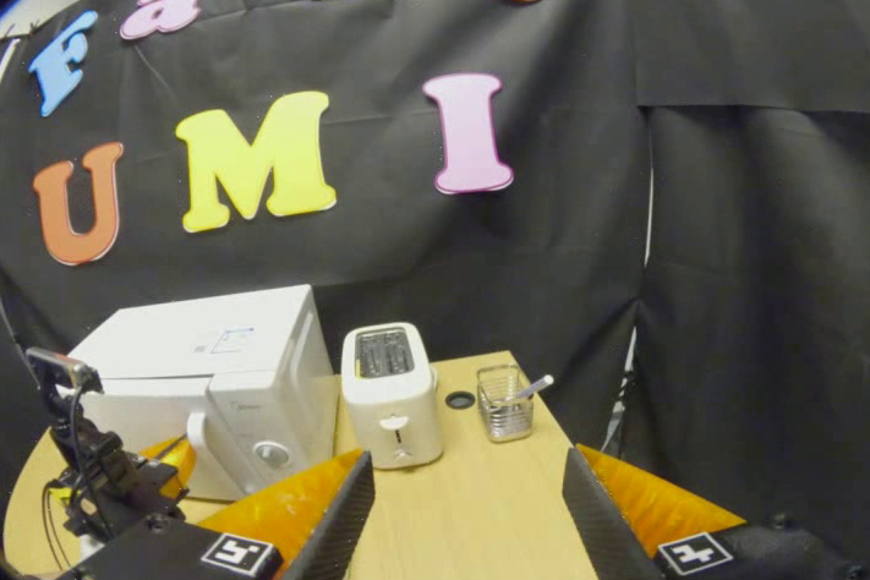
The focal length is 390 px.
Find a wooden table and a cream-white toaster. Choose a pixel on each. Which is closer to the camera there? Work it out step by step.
Wooden table: pixel (464, 565), depth: about 36.7 cm
Cream-white toaster: pixel (392, 394), depth: about 48.2 cm
Comparison: 36.7 < 48.2
Answer: wooden table
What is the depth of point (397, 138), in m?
0.75
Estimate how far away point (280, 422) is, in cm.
38.8
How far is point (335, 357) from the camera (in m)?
0.87
